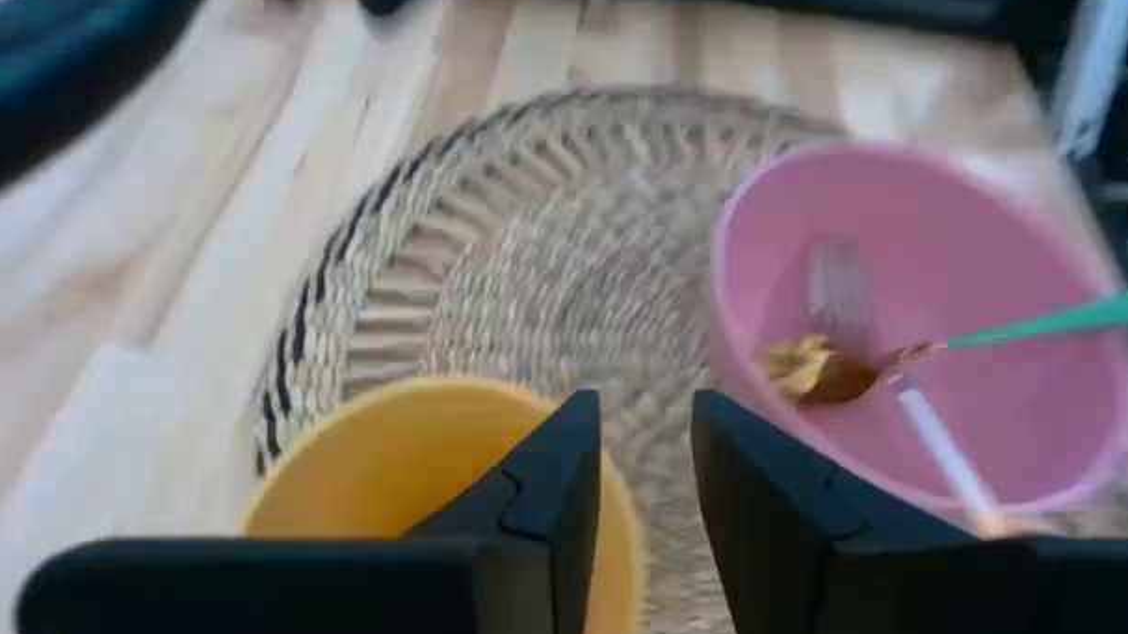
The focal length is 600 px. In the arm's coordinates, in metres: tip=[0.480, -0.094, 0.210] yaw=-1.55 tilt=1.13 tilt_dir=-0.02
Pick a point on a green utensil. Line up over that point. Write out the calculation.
Green utensil: at (1073, 315)
Where the gripper would land: (628, 500)
Error right in the picture ~ 0.173 m
Error up in the picture ~ 0.093 m
Picture right, in the arm's axes = (cos(yaw), sin(yaw)) = (cos(-1.55), sin(-1.55)) = (0.021, -1.000)
Picture up, in the arm's axes = (-sin(yaw), cos(yaw)) = (1.000, 0.021)
Move = error right * picture right + error up * picture up = 0.173 * (0.021, -1.000) + 0.093 * (1.000, 0.021) = (0.097, -0.171) m
Goal = tip + move = (0.480, -0.094) + (0.097, -0.171) = (0.577, -0.265) m
Distance to move = sqrt(0.097**2 + (-0.171)**2) = 0.197 m
Already lined up (within 0.02 m)? 0.197 >= 0.02, so no
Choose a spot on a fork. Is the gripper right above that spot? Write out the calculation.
Fork: at (842, 281)
Where the gripper would land: (628, 500)
Error right in the picture ~ 0.113 m
Error up in the picture ~ 0.145 m
Picture right, in the arm's axes = (cos(yaw), sin(yaw)) = (cos(-1.55), sin(-1.55)) = (0.021, -1.000)
Picture up, in the arm's axes = (-sin(yaw), cos(yaw)) = (1.000, 0.021)
Move = error right * picture right + error up * picture up = 0.113 * (0.021, -1.000) + 0.145 * (1.000, 0.021) = (0.147, -0.110) m
Goal = tip + move = (0.480, -0.094) + (0.147, -0.110) = (0.627, -0.204) m
Distance to move = sqrt(0.147**2 + (-0.110)**2) = 0.184 m
Lined up (within 0.02 m)? 0.184 >= 0.02, so no
